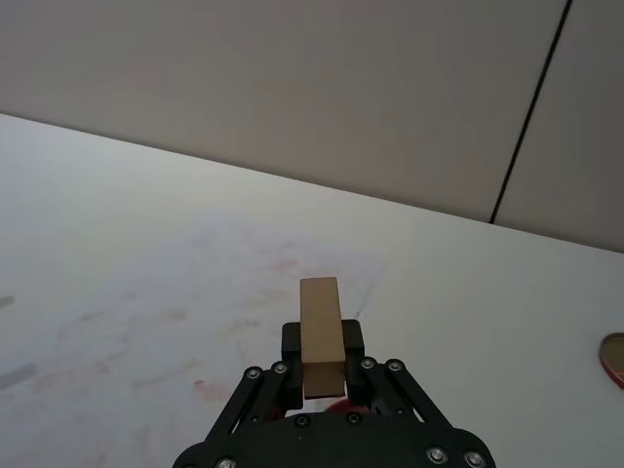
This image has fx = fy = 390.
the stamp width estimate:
0.7 inches
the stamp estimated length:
2.0 inches
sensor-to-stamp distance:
6.6 inches
